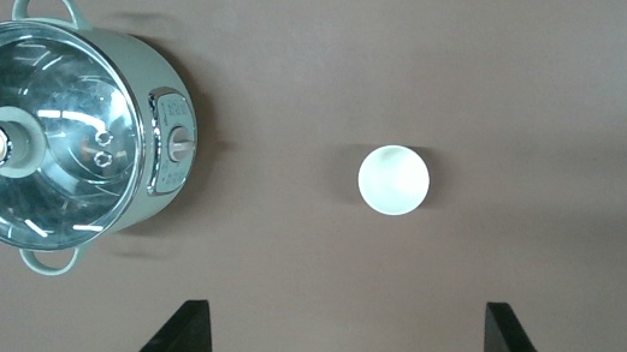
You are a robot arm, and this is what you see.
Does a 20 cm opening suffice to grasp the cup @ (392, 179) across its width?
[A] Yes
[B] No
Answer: [A] Yes
